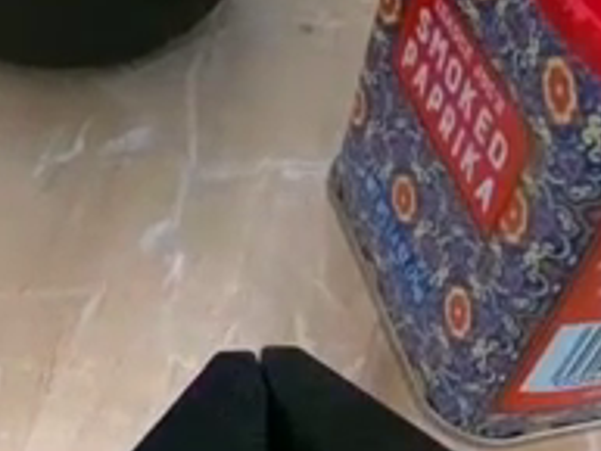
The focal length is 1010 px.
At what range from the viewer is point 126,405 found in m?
0.16

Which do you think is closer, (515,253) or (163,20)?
(515,253)

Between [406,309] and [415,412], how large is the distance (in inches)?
0.66

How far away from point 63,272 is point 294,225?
0.04 meters

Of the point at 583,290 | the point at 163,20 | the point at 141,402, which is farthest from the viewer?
the point at 163,20

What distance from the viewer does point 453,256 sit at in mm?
150

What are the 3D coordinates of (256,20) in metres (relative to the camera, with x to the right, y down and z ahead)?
(-0.010, -0.045, 0.221)

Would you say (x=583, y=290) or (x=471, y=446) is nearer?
(x=583, y=290)

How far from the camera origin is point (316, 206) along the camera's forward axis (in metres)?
0.19

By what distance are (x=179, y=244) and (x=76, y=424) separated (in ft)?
0.13

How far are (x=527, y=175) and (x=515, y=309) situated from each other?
0.02 meters

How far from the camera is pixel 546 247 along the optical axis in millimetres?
130

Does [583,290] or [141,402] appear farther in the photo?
[141,402]

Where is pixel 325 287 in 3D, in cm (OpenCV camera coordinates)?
(0.4, 1.1, 18.0)

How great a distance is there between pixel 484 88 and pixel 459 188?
0.02 meters

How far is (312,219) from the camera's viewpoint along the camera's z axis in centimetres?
18.9

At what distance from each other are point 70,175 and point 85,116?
1.6 centimetres

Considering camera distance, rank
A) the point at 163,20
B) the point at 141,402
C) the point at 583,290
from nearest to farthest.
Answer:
the point at 583,290, the point at 141,402, the point at 163,20

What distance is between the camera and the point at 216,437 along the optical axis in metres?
0.08

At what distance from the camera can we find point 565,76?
0.12 meters

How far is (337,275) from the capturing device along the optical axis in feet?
0.60

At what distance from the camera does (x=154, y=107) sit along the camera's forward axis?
0.20 m

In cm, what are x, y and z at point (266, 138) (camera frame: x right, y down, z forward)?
(-0.7, -1.7, 19.9)
